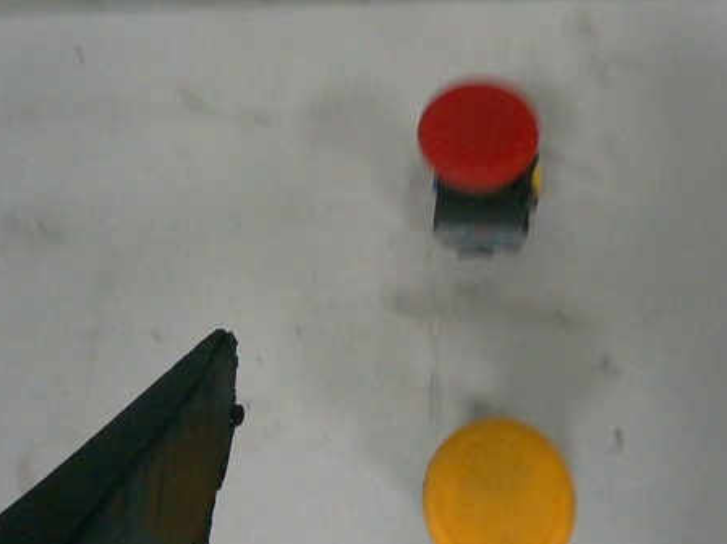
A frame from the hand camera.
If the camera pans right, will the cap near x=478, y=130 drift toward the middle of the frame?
yes
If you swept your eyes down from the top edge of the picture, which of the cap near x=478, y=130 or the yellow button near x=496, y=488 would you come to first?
the cap
